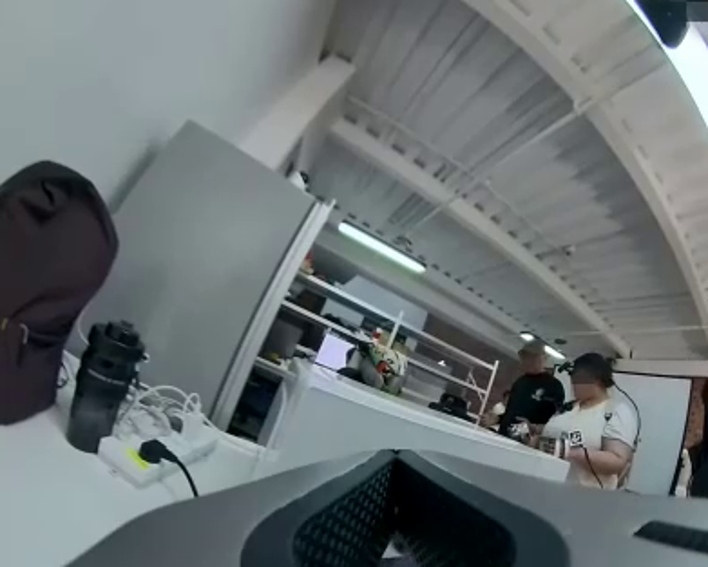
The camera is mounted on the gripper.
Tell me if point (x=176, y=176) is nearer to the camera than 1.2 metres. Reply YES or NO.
YES.

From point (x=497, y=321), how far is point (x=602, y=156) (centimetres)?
335.3 centimetres.

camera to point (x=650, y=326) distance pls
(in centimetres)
247.1 centimetres.

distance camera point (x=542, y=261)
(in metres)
2.745 metres.

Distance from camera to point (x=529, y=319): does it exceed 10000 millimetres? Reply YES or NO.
NO.

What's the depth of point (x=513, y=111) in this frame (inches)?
60.9 inches.

